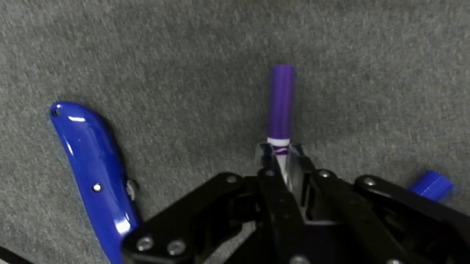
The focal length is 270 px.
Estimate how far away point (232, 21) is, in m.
0.165
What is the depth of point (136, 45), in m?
0.168
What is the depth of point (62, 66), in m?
0.170
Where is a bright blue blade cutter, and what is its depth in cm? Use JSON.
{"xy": [92, 168], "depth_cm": 17.1}
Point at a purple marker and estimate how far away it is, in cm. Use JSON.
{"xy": [281, 102], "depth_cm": 16.6}
